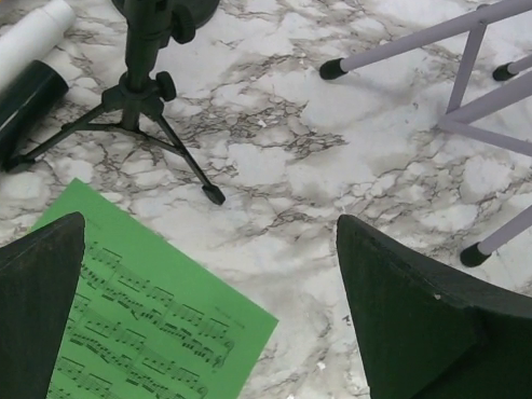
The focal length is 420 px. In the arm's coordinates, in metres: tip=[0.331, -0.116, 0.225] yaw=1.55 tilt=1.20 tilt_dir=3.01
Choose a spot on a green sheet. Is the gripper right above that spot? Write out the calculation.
Green sheet: pixel (164, 343)
Where the gripper would land: (149, 271)
Error right in the picture: about 0.014 m
Error up in the picture: about -0.055 m
Picture right, in the arm's axes = (cos(yaw), sin(yaw)) = (cos(1.55), sin(1.55)) = (0.021, 1.000)
Picture up, in the arm's axes = (-sin(yaw), cos(yaw)) = (-1.000, 0.021)
Move = error right * picture right + error up * picture up = 0.014 * (0.021, 1.000) + (-0.055) * (-1.000, 0.021) = (0.055, 0.013) m
Goal = tip + move = (0.331, -0.116) + (0.055, 0.013) = (0.386, -0.103) m
Distance to move = sqrt(0.055^2 + 0.013^2) = 0.057 m
Lined up (within 0.02 m)? 0.057 >= 0.02, so no
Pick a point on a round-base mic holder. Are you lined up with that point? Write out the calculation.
Round-base mic holder: pixel (202, 7)
Where the gripper would land: (149, 271)
Error right in the picture: about 0.033 m
Error up in the picture: about 0.249 m
Picture right, in the arm's axes = (cos(yaw), sin(yaw)) = (cos(1.55), sin(1.55)) = (0.021, 1.000)
Picture up, in the arm's axes = (-sin(yaw), cos(yaw)) = (-1.000, 0.021)
Move = error right * picture right + error up * picture up = 0.033 * (0.021, 1.000) + 0.249 * (-1.000, 0.021) = (-0.248, 0.038) m
Goal = tip + move = (0.331, -0.116) + (-0.248, 0.038) = (0.083, -0.078) m
Distance to move = sqrt((-0.248)^2 + 0.038^2) = 0.251 m
Lined up (within 0.02 m)? 0.251 >= 0.02, so no
